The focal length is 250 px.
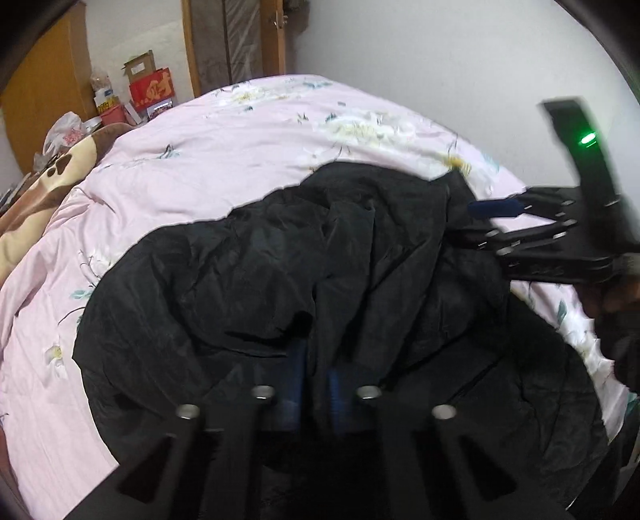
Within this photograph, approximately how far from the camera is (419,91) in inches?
38.73

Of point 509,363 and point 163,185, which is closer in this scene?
point 509,363

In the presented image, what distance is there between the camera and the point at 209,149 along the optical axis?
43.4 centimetres

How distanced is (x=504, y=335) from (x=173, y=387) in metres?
0.293

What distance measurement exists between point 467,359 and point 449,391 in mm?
36

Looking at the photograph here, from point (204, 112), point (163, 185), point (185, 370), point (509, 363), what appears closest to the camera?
point (185, 370)

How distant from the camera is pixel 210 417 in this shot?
2.58 inches

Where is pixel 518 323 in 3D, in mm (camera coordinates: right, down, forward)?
(215, 46, 198)

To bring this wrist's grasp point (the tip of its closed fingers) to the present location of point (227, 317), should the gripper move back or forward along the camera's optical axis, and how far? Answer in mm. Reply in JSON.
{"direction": "forward", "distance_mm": 33}

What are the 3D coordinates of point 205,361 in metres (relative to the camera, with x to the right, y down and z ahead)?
(-0.077, 0.056, 0.152)

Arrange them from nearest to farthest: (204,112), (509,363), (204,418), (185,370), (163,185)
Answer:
1. (204,418)
2. (185,370)
3. (509,363)
4. (163,185)
5. (204,112)

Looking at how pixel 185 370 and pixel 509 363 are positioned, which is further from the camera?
pixel 509 363

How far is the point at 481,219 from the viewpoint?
195 mm

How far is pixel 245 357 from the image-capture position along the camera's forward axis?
15.7 cm

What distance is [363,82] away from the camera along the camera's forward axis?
4.214ft

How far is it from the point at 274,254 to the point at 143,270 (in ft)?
0.391

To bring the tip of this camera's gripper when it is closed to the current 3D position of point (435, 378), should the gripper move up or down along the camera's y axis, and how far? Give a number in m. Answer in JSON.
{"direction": "down", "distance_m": 0.048}

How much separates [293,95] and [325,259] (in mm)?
728

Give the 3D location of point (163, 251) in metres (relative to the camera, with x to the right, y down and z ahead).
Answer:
(-0.143, -0.027, 0.197)

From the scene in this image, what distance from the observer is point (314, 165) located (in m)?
0.382

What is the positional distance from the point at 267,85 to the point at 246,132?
517 mm

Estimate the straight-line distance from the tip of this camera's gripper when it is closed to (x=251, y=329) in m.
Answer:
0.053

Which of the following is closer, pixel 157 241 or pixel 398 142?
pixel 157 241

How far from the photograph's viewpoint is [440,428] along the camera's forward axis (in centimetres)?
5.9

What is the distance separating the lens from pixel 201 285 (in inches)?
7.00

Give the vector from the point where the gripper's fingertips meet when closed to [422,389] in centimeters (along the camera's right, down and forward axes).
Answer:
(8.5, 5.4, 4.5)

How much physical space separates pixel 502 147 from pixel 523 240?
112.1cm
